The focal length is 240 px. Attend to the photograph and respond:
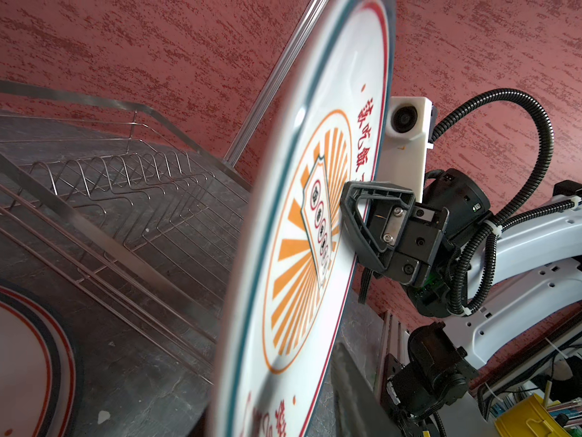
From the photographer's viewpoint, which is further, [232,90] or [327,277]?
[232,90]

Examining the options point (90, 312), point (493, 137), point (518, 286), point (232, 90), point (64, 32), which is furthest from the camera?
point (232, 90)

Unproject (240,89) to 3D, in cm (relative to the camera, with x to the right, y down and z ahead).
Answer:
(-15.8, -37.7, 76.6)

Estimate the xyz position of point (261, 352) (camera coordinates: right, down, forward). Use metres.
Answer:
(-0.009, 0.040, 0.080)

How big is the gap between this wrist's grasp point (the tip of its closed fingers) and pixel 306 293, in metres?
0.03

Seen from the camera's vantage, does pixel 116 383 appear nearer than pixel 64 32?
Yes

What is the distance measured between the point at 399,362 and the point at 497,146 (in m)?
0.55

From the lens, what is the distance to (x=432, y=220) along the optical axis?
0.20 metres

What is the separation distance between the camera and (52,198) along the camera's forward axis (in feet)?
0.63

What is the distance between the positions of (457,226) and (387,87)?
18.1 cm

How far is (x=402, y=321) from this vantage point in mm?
732

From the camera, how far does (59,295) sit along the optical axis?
0.812 ft

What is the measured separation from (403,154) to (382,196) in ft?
0.21

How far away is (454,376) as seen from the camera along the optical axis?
1.163 ft

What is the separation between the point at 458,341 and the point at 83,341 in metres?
0.47

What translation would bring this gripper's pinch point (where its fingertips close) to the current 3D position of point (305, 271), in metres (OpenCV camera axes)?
(0.006, -0.029, 0.012)

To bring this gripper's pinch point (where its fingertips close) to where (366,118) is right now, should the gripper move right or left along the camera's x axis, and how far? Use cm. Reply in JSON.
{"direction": "right", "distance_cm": 4.1}

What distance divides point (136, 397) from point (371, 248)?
24.3 centimetres

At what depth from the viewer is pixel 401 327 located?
27.38 inches

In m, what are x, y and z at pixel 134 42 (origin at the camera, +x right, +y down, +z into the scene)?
(-0.309, -0.323, 0.482)

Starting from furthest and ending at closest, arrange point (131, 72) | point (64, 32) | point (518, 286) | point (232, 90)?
point (232, 90) > point (131, 72) > point (64, 32) > point (518, 286)

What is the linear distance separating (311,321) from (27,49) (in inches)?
22.83

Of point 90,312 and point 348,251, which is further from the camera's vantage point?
point 90,312

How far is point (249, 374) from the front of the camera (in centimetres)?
6.0

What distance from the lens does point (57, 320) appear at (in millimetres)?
201

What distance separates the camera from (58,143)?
410 mm

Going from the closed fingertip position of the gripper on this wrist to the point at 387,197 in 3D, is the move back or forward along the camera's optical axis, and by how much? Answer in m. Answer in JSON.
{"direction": "forward", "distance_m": 0.080}
